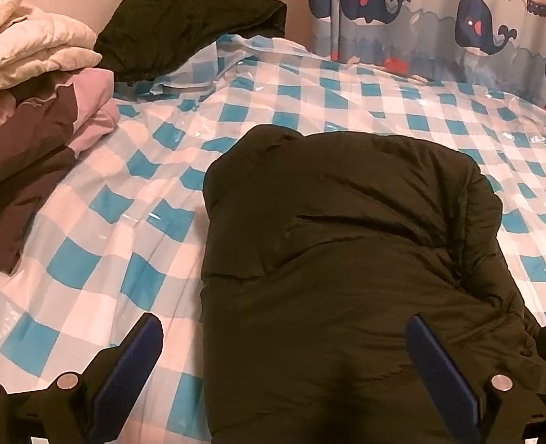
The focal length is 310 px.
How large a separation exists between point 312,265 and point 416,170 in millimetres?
122

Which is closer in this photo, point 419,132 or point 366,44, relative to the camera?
point 419,132

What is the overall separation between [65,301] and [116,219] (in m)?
0.15

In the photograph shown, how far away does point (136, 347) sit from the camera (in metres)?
0.09

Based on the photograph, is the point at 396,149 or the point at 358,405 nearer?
the point at 358,405

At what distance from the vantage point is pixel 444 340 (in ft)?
0.29

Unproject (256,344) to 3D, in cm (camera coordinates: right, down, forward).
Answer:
(-1.0, 7.6, 18.5)

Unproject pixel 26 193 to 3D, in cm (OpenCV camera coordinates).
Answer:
(-29.5, -3.6, 28.7)

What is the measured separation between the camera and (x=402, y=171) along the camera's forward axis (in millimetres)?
241

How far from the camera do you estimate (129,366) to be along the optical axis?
8.4 cm

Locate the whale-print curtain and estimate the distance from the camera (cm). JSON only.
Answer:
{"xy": [461, 15], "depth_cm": 76.1}

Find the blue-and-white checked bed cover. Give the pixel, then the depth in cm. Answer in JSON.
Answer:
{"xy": [97, 253], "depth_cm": 35.2}

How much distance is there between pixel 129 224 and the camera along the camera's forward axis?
0.39 m

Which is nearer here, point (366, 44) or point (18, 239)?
point (18, 239)

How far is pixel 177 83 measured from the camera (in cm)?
74.1

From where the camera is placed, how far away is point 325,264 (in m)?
0.21

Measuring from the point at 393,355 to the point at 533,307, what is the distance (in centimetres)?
35.1

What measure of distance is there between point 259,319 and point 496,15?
1.25m

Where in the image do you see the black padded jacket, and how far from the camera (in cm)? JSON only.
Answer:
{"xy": [350, 289], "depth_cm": 18.8}

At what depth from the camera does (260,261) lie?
234mm
